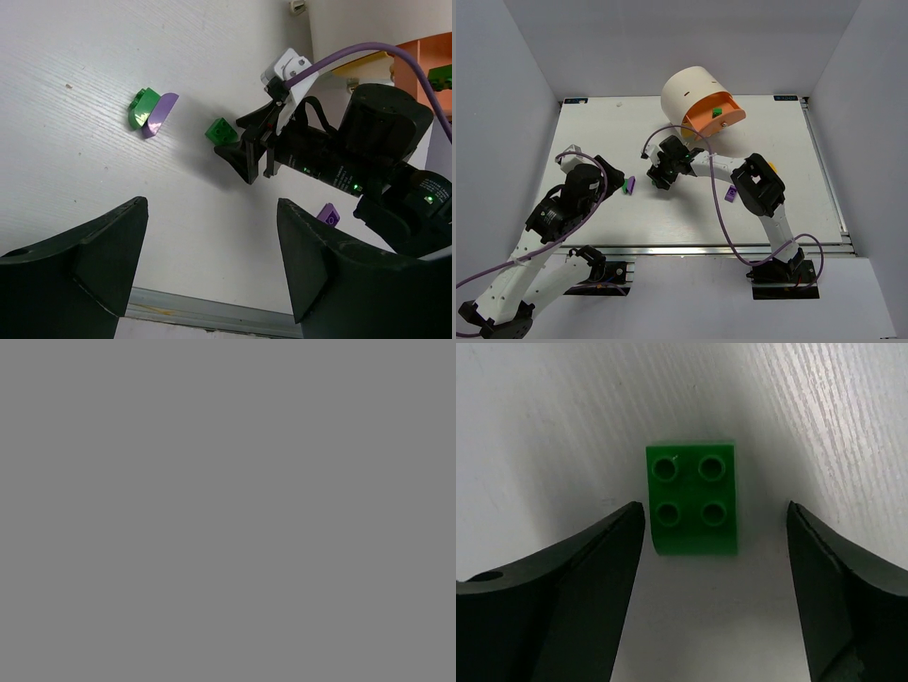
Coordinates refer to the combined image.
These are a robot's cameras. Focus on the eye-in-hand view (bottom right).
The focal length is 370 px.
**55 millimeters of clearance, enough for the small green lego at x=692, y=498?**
yes

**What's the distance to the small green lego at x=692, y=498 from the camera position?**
13.2 centimeters

